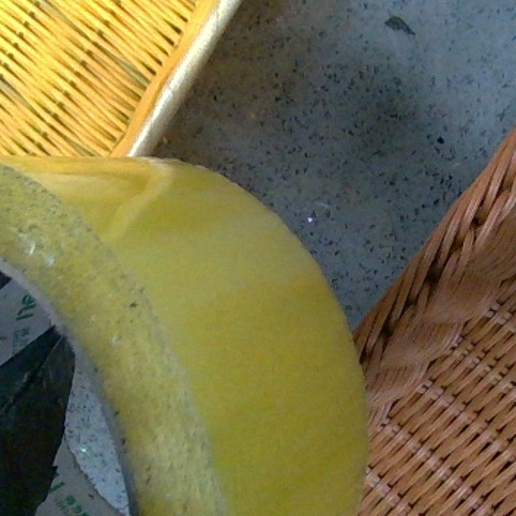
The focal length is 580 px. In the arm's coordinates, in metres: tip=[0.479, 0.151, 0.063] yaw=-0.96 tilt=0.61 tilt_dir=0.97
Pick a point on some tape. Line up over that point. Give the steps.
Tape: pixel (214, 304)
Where the gripper would land: (302, 337)
Gap right in the picture ≈ -0.011 m
Gap up in the picture ≈ 0.007 m
Picture right, in the arm's axes = (cos(yaw), sin(yaw)) = (cos(-0.96), sin(-0.96)) = (0.574, -0.819)
Picture up, in the arm's axes = (-sin(yaw), cos(yaw)) = (0.819, 0.574)
Move = gap right × picture right + gap up × picture up = -0.011 × (0.574, -0.819) + 0.007 × (0.819, 0.574) = (-0.001, 0.013) m
New position = tip + move = (0.479, 0.151) + (-0.001, 0.013) = (0.478, 0.164) m
Length of the move = √((-0.001)² + 0.013²) = 0.013 m
Lined up before moving (within 0.02 m)? 0.013 < 0.02, so yes
